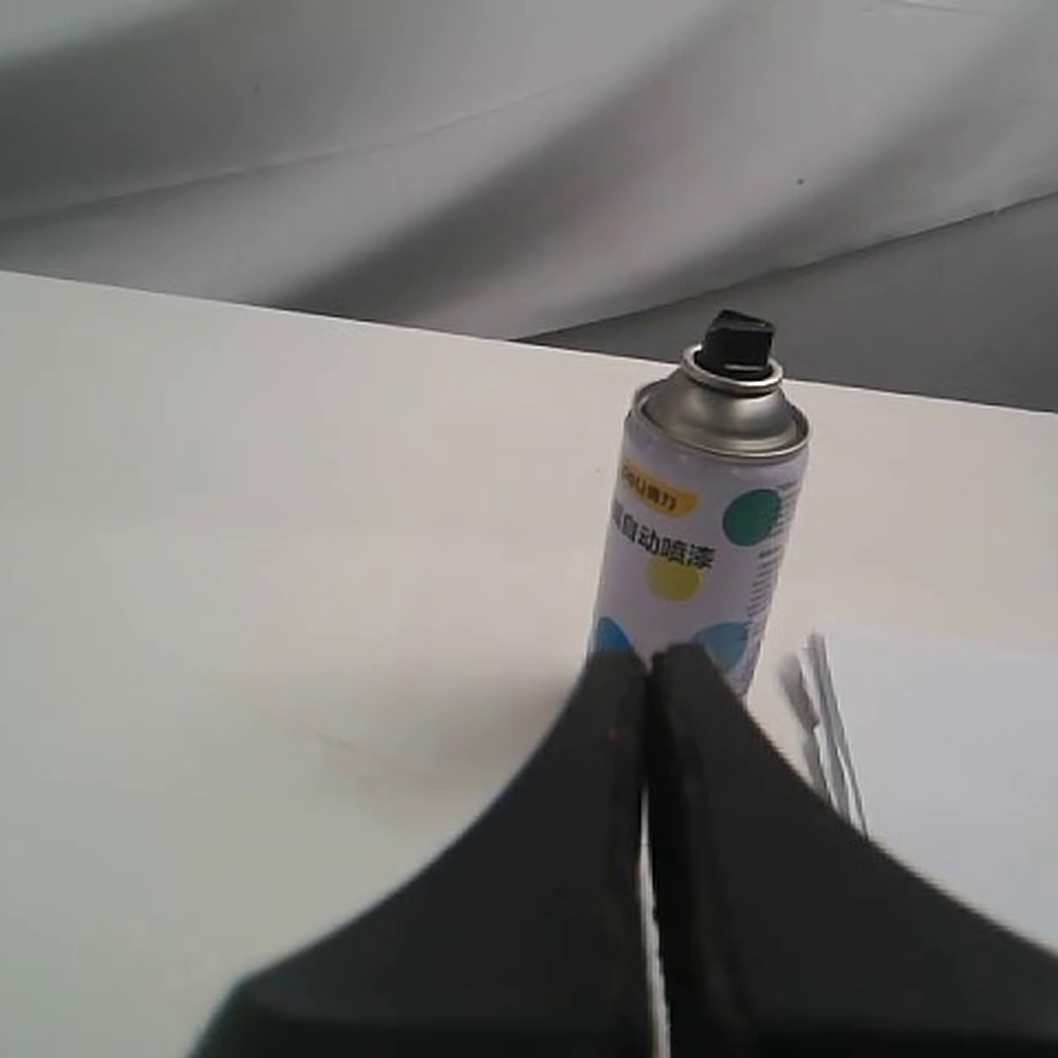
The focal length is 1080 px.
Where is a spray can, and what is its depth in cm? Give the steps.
Location: (713, 463)
Endpoints: (618, 473), (792, 516)
Span in the image = √((792 - 618)² + (516 - 473)²) = 179 px
Real span ≈ 5.6 cm
Distance = focal length × real span / span in the image = 1080 × 5.6 / 179 = 33.8 cm
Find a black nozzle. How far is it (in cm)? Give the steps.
Location: (737, 342)
Endpoints: (728, 378), (749, 315)
Span in the image = √((749 - 728)² + (378 - 315)²) = 66 px
Real span ≈ 2.1 cm
Distance = focal length × real span / span in the image = 1080 × 2.1 / 66 = 34.4 cm
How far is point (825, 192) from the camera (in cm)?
91.6
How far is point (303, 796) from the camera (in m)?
0.351
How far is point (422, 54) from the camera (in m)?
0.840
